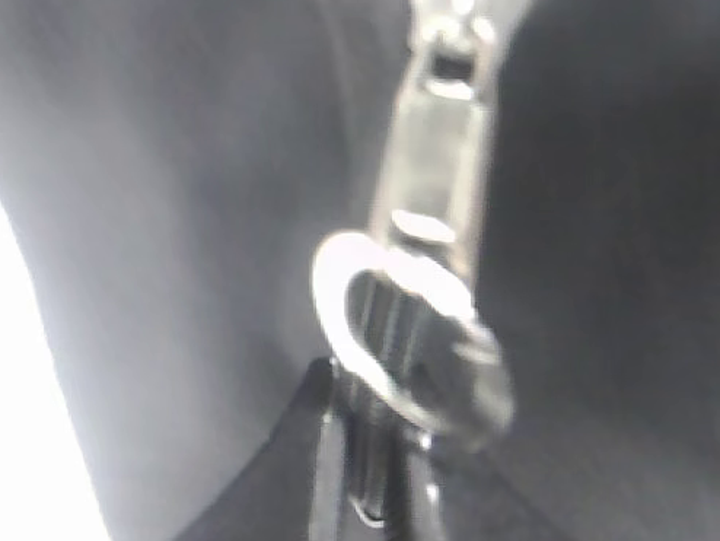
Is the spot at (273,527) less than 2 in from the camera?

nope

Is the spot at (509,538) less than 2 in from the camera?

nope

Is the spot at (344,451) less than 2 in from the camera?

nope

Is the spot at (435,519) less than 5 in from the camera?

yep

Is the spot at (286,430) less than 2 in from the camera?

nope

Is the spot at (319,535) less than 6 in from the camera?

yep

